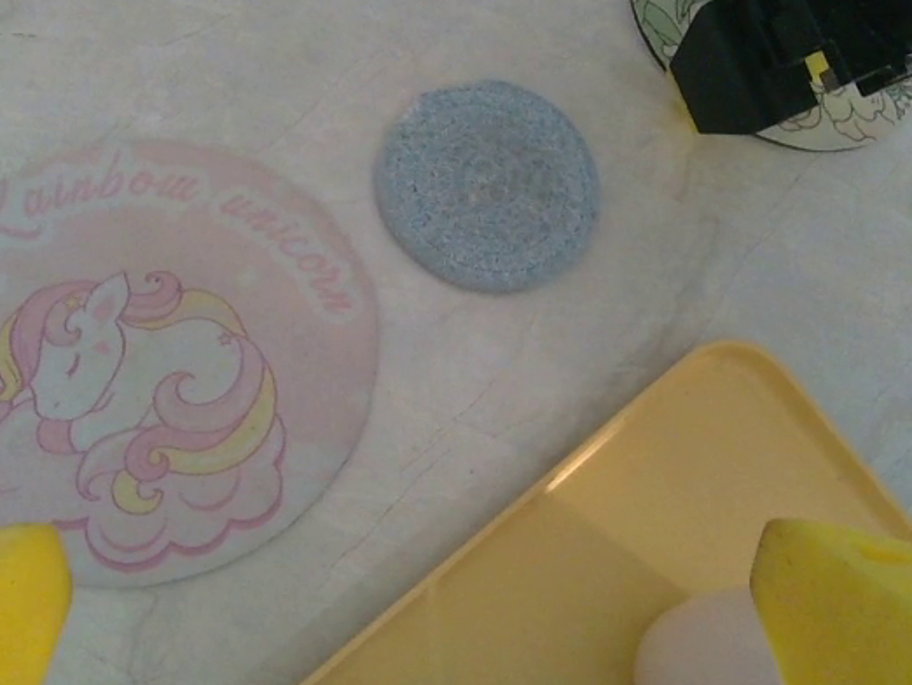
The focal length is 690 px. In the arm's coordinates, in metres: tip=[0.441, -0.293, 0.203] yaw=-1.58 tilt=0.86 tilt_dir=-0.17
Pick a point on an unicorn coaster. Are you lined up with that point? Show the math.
Unicorn coaster: at (135, 352)
Spot straight below the gripper: (318, 572)
Gap right in the image ≈ -0.075 m
Gap up in the image ≈ 0.080 m
Image right, in the arm's axes = (cos(yaw), sin(yaw)) = (cos(-1.58), sin(-1.58)) = (-0.009, -1.000)
Image up, in the arm's axes = (-sin(yaw), cos(yaw)) = (1.000, -0.009)
Move = gap right × image right + gap up × image up = -0.075 × (-0.009, -1.000) + 0.080 × (1.000, -0.009) = (0.081, 0.074) m
Goal = tip + move = (0.441, -0.293) + (0.081, 0.074) = (0.522, -0.219) m
Distance to move = √(0.081² + 0.074²) = 0.110 m
Lined up (within 0.02 m)? 0.110 ≥ 0.02, so no
